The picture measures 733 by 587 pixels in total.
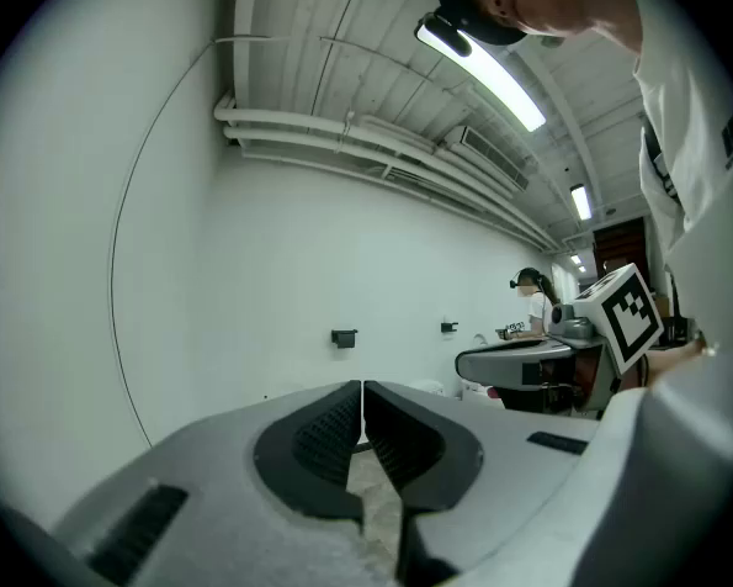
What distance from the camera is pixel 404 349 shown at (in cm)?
162.0

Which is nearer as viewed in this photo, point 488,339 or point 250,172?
point 250,172

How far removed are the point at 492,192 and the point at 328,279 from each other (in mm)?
2075

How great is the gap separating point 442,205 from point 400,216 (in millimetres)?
636

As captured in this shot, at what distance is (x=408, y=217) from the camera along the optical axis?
1838 mm

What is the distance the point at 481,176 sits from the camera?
1625 mm

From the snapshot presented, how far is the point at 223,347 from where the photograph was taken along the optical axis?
1.04 meters

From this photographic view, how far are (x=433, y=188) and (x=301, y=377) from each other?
7.530ft

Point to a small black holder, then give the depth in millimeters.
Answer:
(343, 338), 1303 millimeters

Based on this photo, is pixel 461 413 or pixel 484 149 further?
pixel 484 149

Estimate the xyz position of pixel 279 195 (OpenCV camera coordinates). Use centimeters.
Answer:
(-70.5, -79.6, 131.8)

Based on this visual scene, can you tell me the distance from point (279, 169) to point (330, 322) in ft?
4.53

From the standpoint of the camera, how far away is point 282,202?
132.6 centimetres

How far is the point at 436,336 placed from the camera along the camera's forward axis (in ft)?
5.89

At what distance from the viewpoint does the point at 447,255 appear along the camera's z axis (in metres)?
2.01

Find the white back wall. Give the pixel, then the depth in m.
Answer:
(335, 248), 1.467 m

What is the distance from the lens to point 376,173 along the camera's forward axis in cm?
164.6

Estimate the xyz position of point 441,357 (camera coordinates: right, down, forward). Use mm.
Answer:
(771, 651, 1795)

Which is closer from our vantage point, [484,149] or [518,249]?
[484,149]
